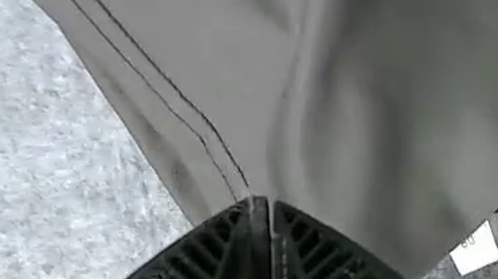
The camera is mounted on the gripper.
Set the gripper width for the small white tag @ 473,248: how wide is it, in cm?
Approximately 1.6 cm.
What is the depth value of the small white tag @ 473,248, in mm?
Its depth is about 217 mm.
